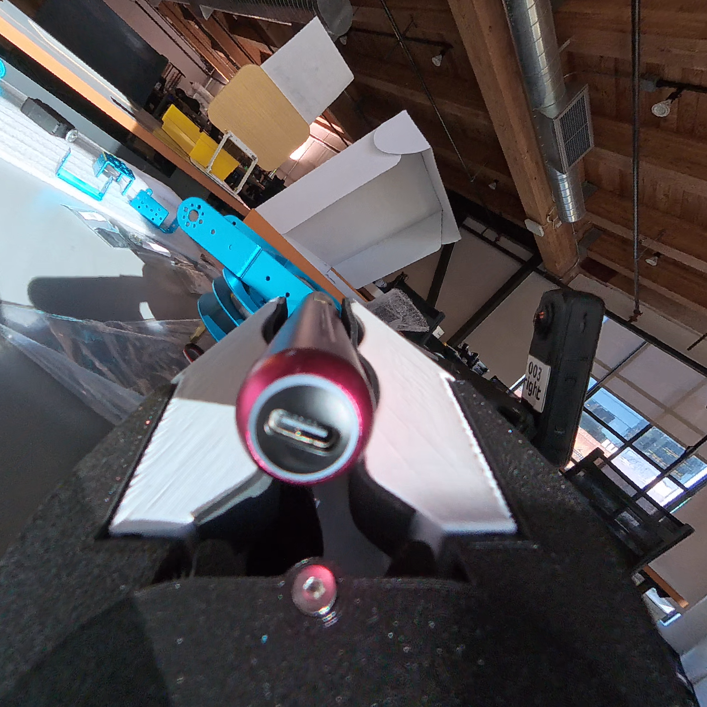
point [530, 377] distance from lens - 279 millimeters
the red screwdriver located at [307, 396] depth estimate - 59 millimeters
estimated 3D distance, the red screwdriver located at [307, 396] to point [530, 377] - 254 millimeters
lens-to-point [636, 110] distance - 2773 millimeters
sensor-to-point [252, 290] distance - 249 millimeters
